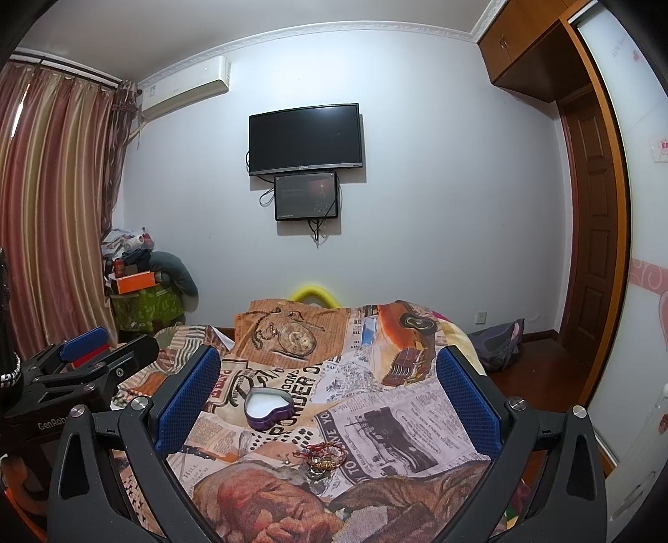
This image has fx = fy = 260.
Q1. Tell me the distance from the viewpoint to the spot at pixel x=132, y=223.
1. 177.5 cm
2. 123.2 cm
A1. 1. 177.5 cm

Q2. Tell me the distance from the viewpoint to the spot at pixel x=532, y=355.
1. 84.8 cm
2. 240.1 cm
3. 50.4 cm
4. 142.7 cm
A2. 4. 142.7 cm

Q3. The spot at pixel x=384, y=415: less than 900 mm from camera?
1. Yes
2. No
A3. 1. Yes

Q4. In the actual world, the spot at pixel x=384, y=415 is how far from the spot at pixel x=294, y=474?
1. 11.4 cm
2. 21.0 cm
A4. 2. 21.0 cm

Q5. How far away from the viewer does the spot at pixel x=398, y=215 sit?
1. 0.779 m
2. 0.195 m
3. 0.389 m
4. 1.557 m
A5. 4. 1.557 m

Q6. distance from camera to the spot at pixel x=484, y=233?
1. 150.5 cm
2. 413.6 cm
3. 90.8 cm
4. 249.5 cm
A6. 1. 150.5 cm

